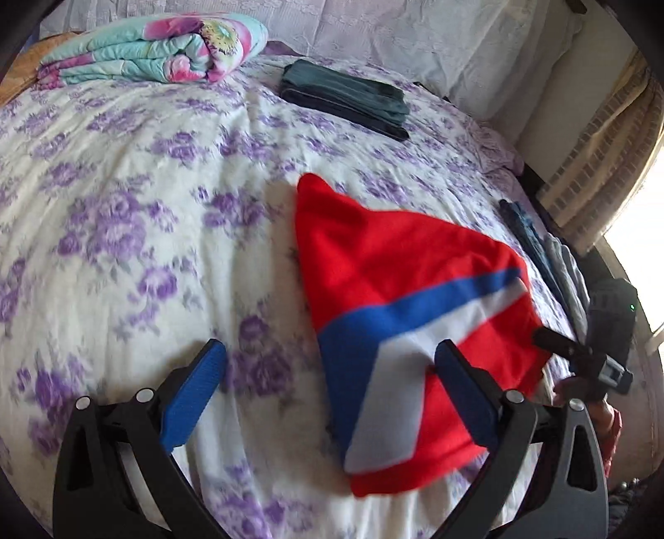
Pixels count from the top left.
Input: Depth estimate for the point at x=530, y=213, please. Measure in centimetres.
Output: around 64.4cm
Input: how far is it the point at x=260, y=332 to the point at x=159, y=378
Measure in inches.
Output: around 2.1in
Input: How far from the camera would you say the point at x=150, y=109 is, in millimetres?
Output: around 174mm
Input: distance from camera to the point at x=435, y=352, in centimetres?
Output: around 10.5cm
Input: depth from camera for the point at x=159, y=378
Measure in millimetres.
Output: around 77mm
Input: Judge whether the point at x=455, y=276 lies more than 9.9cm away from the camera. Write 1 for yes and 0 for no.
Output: 1
